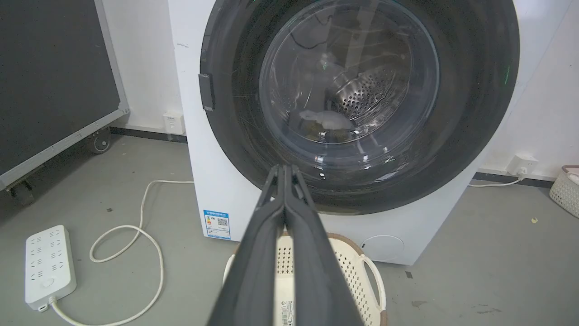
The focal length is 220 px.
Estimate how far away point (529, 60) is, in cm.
32.6
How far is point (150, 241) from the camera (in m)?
0.651
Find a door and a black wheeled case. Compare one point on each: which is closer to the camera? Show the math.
Door: pixel (470, 113), depth ≈ 34.2 cm
Black wheeled case: pixel (54, 81), depth ≈ 70.3 cm
Compare the depths: 34.2 < 70.3
Closer: door
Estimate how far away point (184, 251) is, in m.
0.632
